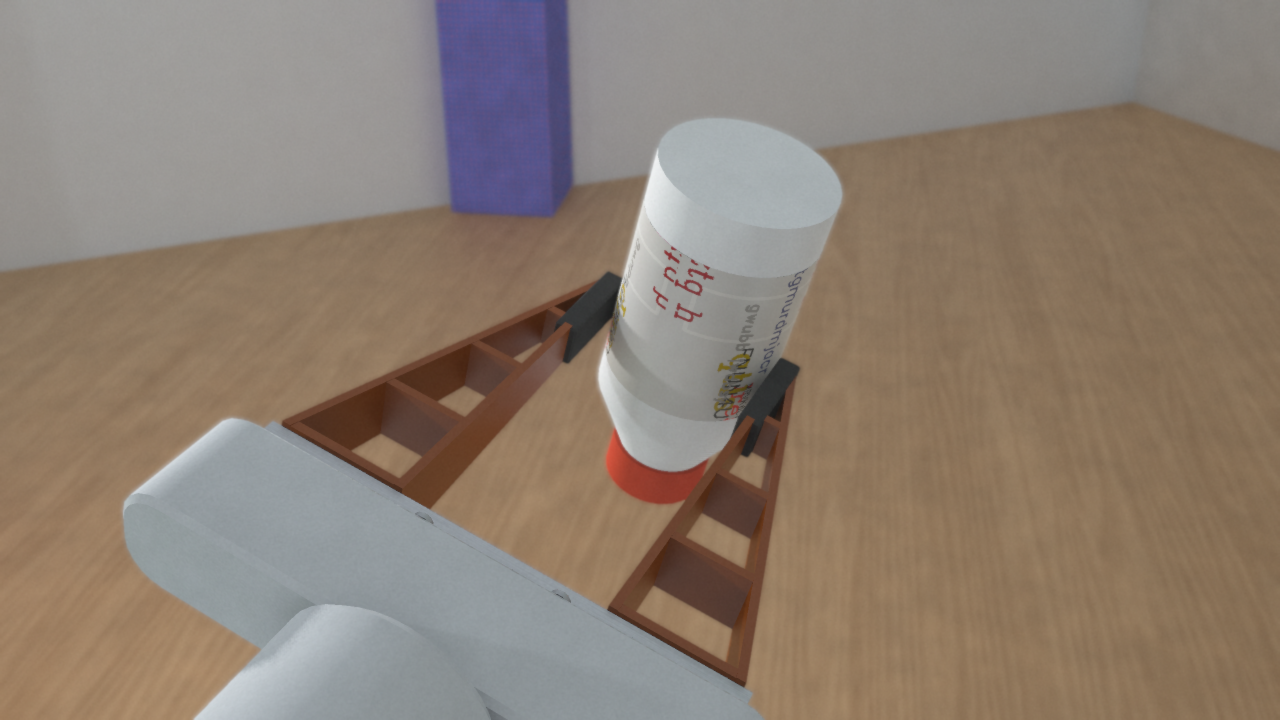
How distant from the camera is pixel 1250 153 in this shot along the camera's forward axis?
127.92 inches

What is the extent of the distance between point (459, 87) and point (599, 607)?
2.610 metres

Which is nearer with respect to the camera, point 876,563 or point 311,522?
point 311,522

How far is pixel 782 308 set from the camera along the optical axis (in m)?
0.325

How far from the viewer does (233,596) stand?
261 mm

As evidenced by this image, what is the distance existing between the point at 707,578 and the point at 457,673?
7.4 centimetres

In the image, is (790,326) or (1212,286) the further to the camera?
(1212,286)

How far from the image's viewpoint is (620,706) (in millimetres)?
244

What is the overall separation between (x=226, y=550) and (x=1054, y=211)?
2.844 meters

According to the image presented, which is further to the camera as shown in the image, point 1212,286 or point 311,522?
point 1212,286

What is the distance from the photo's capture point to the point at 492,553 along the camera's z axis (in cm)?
27.1

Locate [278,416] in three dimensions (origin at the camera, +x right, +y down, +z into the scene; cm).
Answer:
(-58.3, 9.1, 206.3)

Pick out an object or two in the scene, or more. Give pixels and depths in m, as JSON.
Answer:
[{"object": "bottle", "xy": [708, 295], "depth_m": 0.317}]

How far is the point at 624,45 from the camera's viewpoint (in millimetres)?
2972

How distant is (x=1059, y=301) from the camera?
244.2cm

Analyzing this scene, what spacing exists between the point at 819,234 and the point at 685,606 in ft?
4.415

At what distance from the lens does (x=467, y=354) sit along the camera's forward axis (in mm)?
323

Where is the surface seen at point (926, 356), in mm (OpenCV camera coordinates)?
(502, -6, 2237)
